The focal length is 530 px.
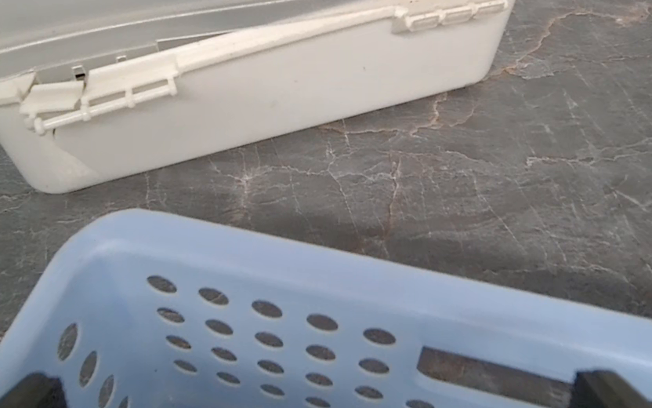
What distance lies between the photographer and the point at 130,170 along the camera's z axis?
246 millimetres

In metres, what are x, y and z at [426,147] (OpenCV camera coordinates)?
(0.051, -0.029, 0.270)

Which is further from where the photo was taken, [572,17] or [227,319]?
[572,17]

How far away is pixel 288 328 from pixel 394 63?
0.15m

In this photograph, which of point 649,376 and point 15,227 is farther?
point 15,227

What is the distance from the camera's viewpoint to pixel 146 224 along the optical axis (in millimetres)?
134

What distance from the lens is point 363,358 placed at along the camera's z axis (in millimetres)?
150

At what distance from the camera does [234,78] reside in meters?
0.22

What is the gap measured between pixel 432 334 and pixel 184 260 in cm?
6.2

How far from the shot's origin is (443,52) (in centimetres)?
25.9

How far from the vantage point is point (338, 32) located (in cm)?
22.2

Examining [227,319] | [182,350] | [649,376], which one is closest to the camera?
[649,376]

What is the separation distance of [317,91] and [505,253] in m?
0.11

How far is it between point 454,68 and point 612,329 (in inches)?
6.95

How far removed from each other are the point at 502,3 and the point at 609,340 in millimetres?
167

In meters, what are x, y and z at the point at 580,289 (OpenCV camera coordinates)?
(0.104, 0.031, 0.229)

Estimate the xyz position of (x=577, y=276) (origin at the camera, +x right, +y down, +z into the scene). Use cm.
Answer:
(10.5, 2.6, 23.2)

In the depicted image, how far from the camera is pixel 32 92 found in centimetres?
18.7

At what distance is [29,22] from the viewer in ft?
0.58

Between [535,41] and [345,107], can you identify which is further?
[535,41]

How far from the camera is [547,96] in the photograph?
0.963ft

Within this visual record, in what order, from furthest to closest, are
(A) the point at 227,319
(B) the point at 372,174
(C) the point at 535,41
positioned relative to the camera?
(C) the point at 535,41 → (B) the point at 372,174 → (A) the point at 227,319

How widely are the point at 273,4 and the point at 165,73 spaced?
51 mm
